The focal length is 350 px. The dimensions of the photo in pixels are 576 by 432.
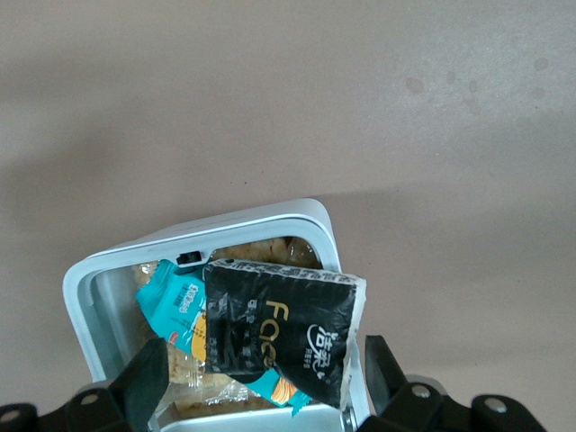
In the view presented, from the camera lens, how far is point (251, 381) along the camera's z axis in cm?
18.5

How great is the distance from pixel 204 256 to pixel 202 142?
0.456ft

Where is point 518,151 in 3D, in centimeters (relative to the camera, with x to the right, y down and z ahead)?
(17.3, -5.0, 26.1)

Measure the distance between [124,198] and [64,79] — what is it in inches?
4.30

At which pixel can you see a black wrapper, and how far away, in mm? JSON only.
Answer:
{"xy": [274, 328], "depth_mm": 164}

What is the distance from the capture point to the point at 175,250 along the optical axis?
16.8cm

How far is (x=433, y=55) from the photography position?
25.5 cm

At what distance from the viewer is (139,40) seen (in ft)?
0.904

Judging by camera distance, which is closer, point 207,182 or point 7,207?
point 207,182

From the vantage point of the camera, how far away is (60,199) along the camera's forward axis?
1.008ft

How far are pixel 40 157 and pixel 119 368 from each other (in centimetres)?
21.7

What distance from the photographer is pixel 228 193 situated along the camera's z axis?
0.290 m

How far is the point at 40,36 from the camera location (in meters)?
0.283

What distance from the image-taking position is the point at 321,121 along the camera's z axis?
0.891 feet

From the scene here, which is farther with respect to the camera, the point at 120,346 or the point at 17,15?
the point at 17,15

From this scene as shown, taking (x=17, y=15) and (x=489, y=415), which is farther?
(x=17, y=15)

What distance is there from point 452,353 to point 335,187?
6.82 inches

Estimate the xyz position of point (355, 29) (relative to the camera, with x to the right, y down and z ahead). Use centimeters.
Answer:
(4.9, -14.0, 25.7)
